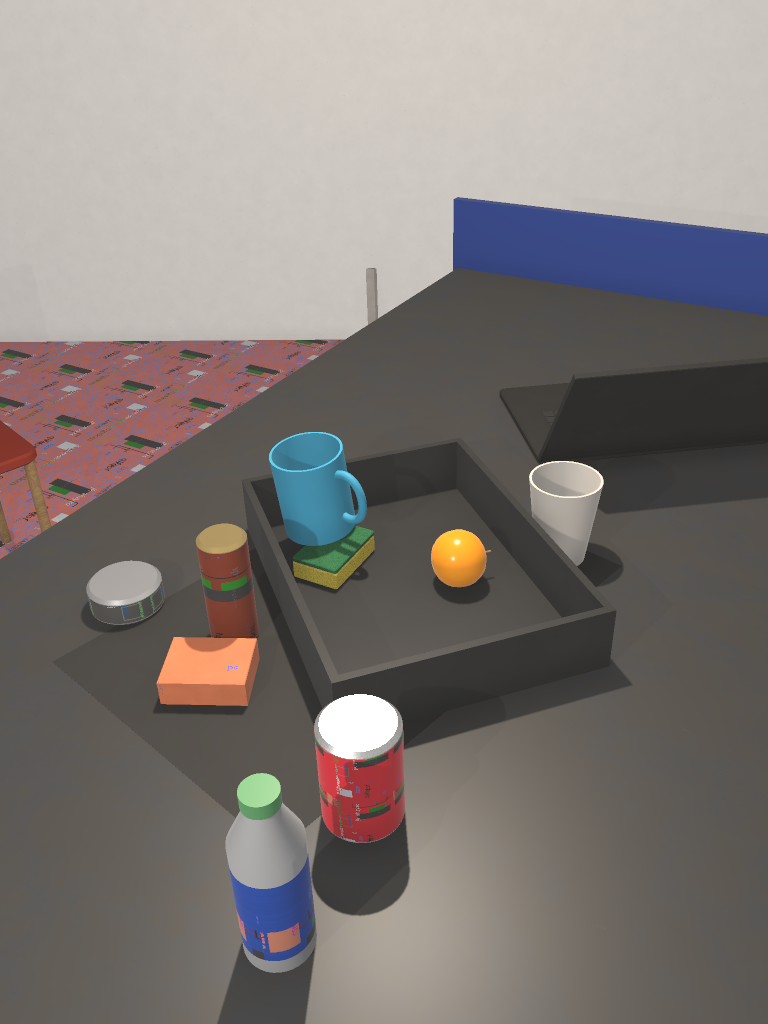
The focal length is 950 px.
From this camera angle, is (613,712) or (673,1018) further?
(613,712)

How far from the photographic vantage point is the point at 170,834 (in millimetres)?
828

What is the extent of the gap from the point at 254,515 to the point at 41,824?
0.437 m

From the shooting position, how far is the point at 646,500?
126.9 centimetres

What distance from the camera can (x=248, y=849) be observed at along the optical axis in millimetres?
653

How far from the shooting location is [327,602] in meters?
1.095

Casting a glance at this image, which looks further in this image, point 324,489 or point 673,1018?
point 324,489

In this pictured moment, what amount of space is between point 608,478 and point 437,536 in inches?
11.12

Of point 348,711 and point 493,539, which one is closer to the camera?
point 348,711

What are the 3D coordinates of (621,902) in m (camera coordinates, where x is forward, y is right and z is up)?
(0.759, 0.191, -0.314)

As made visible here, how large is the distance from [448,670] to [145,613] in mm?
371

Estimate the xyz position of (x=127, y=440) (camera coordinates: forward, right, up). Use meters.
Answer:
(3.418, -0.927, 0.259)

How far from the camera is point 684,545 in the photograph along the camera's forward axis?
3.864ft

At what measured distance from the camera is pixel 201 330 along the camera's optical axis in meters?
4.180

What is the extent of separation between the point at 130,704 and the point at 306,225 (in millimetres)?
3252

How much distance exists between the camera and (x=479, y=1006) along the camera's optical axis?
690mm

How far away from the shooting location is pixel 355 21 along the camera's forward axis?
349.6cm
